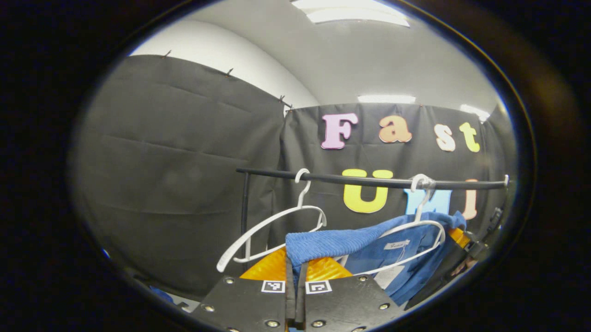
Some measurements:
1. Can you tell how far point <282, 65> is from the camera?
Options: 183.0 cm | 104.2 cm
183.0 cm
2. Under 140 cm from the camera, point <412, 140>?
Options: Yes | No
Yes
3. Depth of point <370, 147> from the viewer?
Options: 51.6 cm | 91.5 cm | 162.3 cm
91.5 cm
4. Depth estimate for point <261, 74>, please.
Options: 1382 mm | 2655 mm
1382 mm
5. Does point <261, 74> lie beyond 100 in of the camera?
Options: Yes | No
No
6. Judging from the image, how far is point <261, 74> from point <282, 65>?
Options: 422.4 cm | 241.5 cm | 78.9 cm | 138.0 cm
78.9 cm
